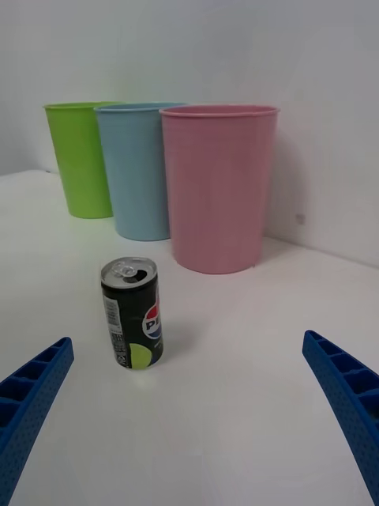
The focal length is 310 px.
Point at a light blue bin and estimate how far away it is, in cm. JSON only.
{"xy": [137, 169], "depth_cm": 50.7}
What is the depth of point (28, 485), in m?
0.223
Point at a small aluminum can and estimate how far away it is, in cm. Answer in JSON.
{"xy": [133, 314], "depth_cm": 28.1}
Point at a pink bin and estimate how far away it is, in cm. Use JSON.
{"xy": [219, 186], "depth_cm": 40.5}
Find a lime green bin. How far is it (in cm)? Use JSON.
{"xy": [79, 158], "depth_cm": 61.0}
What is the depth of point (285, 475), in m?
0.226
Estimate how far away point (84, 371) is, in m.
0.313
